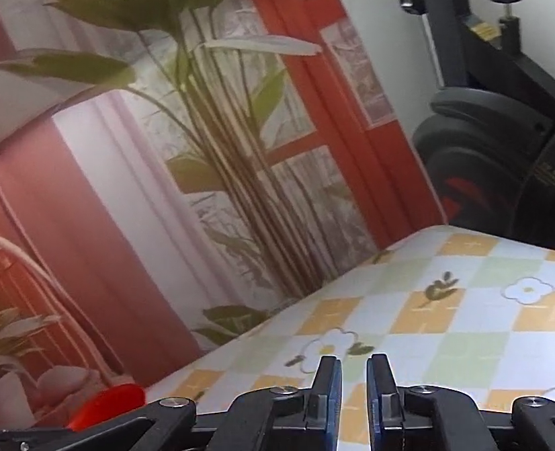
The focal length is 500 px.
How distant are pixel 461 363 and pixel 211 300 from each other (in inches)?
15.74

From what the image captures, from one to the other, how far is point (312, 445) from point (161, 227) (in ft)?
1.854

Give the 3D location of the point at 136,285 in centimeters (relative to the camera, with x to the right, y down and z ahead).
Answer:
(-18.8, 7.8, 64.5)

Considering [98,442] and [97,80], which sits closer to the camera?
[98,442]

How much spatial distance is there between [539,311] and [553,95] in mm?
306

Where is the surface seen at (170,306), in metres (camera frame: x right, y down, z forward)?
(-0.146, 0.107, 0.662)

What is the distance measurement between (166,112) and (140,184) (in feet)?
0.309

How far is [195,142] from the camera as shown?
2.019 feet

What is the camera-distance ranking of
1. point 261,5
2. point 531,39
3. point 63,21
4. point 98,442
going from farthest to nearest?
point 531,39
point 261,5
point 63,21
point 98,442

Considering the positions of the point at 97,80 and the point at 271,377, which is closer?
the point at 271,377

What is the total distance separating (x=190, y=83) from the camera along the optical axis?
1.946ft

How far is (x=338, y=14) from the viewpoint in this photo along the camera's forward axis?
1.990 feet

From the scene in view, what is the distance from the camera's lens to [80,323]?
2.100 ft

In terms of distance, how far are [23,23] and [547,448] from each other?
63.7cm

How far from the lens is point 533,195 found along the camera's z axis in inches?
22.64

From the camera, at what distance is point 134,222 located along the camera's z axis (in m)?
0.623

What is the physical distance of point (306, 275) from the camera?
68.4cm

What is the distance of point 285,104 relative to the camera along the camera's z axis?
0.623m

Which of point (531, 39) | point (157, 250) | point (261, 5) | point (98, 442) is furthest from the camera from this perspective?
point (531, 39)

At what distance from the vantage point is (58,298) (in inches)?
24.45

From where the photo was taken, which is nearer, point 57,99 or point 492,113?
point 57,99

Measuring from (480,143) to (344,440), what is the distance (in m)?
0.492

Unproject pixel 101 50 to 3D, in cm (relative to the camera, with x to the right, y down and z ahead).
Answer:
(-21.8, -21.0, 55.7)
